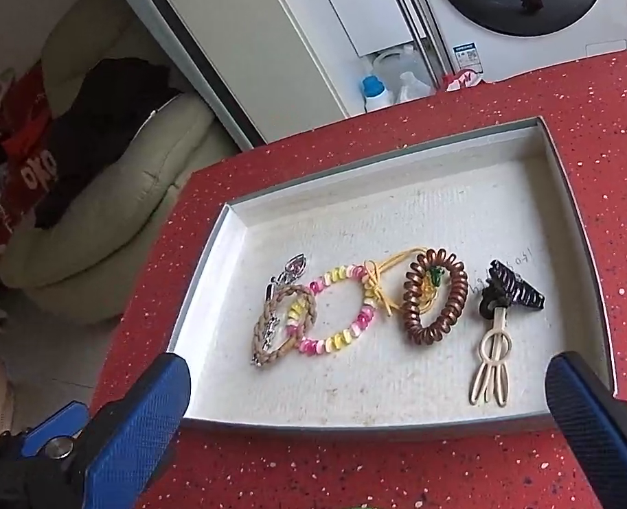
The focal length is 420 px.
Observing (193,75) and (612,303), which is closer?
(612,303)

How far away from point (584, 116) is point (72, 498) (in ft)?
1.263

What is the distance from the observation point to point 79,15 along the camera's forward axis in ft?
4.058

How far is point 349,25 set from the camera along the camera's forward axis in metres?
1.133

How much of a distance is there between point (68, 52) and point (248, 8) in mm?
970

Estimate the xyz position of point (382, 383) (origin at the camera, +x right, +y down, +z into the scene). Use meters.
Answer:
(0.040, 0.077, 0.242)

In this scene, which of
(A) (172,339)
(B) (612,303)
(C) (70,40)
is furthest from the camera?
(C) (70,40)

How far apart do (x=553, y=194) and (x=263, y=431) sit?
9.62 inches

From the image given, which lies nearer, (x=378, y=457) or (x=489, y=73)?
(x=378, y=457)

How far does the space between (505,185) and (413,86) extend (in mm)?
960

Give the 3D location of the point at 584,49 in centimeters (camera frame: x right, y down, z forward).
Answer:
(77.1, -59.8, 93.5)

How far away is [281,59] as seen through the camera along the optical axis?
0.947 meters

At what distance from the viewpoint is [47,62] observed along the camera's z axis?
1.395 m

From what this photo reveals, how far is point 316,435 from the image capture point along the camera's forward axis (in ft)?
0.730

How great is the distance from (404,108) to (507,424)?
34.5cm

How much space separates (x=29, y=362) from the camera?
6.008 ft

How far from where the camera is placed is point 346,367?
0.261 metres

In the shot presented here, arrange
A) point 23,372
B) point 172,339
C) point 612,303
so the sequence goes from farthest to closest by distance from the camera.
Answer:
point 23,372, point 172,339, point 612,303

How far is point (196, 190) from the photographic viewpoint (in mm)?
547

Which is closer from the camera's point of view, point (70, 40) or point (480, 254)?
point (480, 254)

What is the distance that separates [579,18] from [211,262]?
1.169m

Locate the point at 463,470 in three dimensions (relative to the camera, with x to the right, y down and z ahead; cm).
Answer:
(7.4, 11.3, 18.9)

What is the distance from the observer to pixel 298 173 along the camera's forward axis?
445 millimetres
